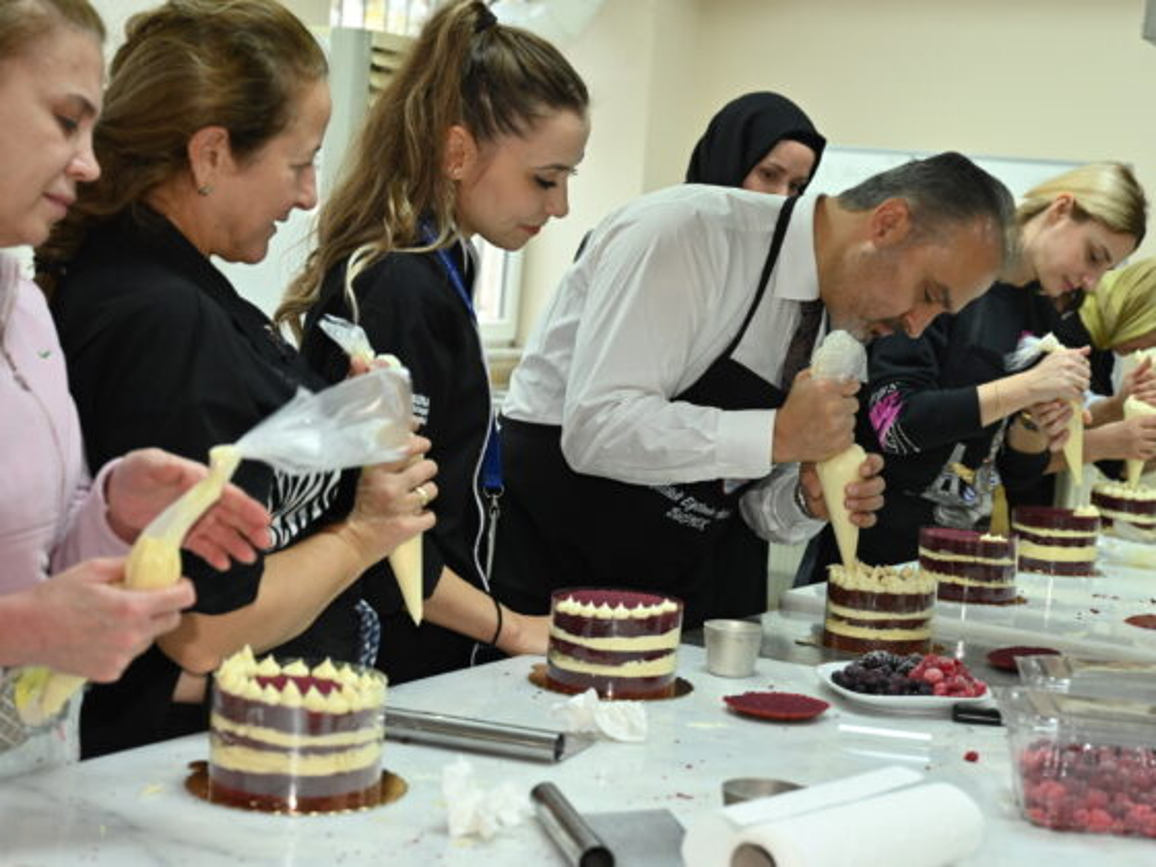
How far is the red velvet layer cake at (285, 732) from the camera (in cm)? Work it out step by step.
Edges: (209, 731), (384, 731)
Real size ≈ 16.7 cm
Size in pixels = 384 - 209 = 175 px
Focal length ≈ 1730 px
Depth = focal length × real size / size in pixels = 1730 × 16.7 / 175 = 165.1 cm
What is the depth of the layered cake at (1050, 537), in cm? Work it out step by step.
Edges: (1013, 533), (1100, 533)
Real size ≈ 18.7 cm
Size in pixels = 1100 - 1013 = 87 px
Depth = focal length × real size / size in pixels = 1730 × 18.7 / 87 = 371.9 cm
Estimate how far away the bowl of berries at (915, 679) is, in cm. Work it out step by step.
Edges: (820, 680), (987, 686)
Real size ≈ 22.4 cm
Size in pixels = √((987 - 820)² + (686 - 680)²) = 167 px
Depth = focal length × real size / size in pixels = 1730 × 22.4 / 167 = 232.0 cm
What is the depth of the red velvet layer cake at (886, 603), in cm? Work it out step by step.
Edges: (824, 609), (934, 609)
Real size ≈ 17.2 cm
Size in pixels = 934 - 824 = 110 px
Depth = focal length × real size / size in pixels = 1730 × 17.2 / 110 = 270.5 cm
